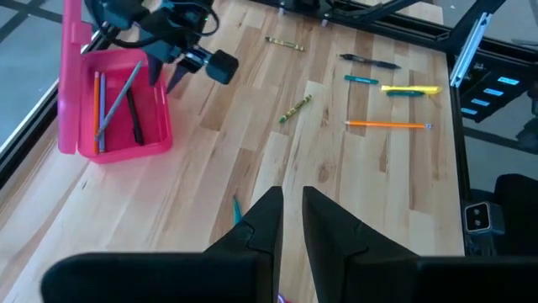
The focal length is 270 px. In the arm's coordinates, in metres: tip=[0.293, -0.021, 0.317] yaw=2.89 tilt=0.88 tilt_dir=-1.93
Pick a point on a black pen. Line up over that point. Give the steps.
Black pen: pixel (137, 129)
Where the gripper would land: (251, 281)
Gap right in the image ≈ -0.205 m
Gap up in the image ≈ 0.233 m
Image right, in the arm's axes = (cos(yaw), sin(yaw)) = (cos(2.89), sin(2.89)) = (-0.969, 0.249)
Image up, in the arm's axes = (-sin(yaw), cos(yaw)) = (-0.249, -0.969)
Move = gap right × image right + gap up × image up = -0.205 × (-0.969, 0.249) + 0.233 × (-0.249, -0.969) = (0.141, -0.277) m
Goal = tip + move = (0.293, -0.021) + (0.141, -0.277) = (0.434, -0.298) m
Length of the move = √(0.141² + (-0.277)²) = 0.311 m
Lined up to begin with (within 0.02 m)? 0.311 ≥ 0.02, so no
